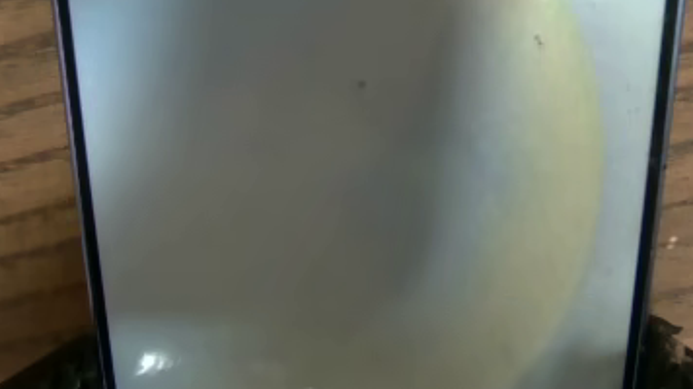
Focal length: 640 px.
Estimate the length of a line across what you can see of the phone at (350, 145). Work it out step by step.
Actual span ≈ 7.9 cm
Edges: (72, 145), (664, 145)
Apparent span = 664 - 72 = 592 px
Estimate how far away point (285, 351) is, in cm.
8.8
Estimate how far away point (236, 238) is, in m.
0.084
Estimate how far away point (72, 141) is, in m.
0.088
